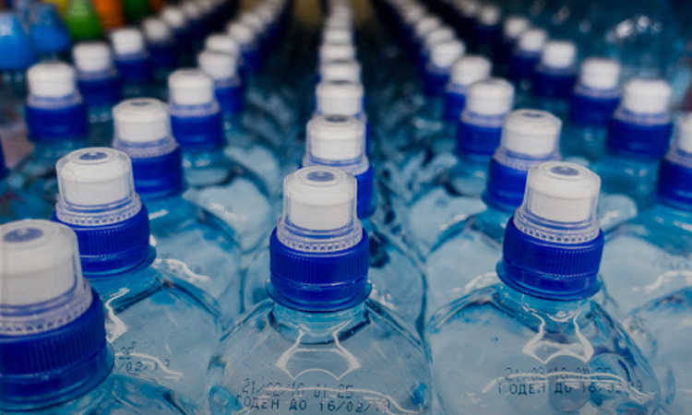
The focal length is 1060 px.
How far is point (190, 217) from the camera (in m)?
0.437
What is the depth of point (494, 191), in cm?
41.0
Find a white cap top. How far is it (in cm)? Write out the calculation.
Position in the image: (95, 177)
Endpoints: (58, 179), (131, 176)
Apparent size = sqrt((131 - 58)^2 + (179 - 176)^2) = 73 px
Physical size ≈ 2.3 cm
Distance = focal length * physical size / apparent size = 1060 * 2.3 / 73 = 33.4 cm
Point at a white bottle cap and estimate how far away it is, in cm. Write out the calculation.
Position in the image: (561, 193)
Endpoints: (526, 189), (597, 195)
Apparent size = sqrt((597 - 526)^2 + (195 - 189)^2) = 71 px
Physical size ≈ 2.2 cm
Distance = focal length * physical size / apparent size = 1060 * 2.2 / 71 = 32.8 cm
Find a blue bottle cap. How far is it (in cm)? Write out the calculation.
Position in the image: (319, 243)
Endpoints: (319, 166), (319, 310)
Apparent size = 310 - 166 = 144 px
Physical size ≈ 4.4 cm
Distance = focal length * physical size / apparent size = 1060 * 4.4 / 144 = 32.4 cm
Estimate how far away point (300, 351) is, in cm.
34.1
